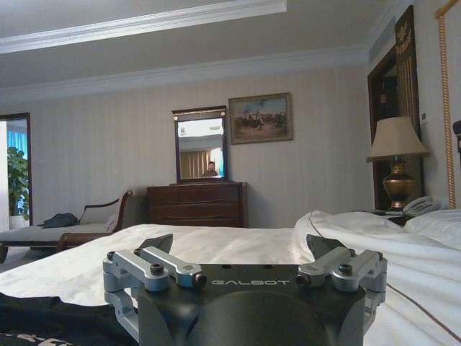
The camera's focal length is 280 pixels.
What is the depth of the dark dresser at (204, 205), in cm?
331.4
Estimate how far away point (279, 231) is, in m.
1.583
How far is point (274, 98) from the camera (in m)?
3.604
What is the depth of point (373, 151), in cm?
219.6
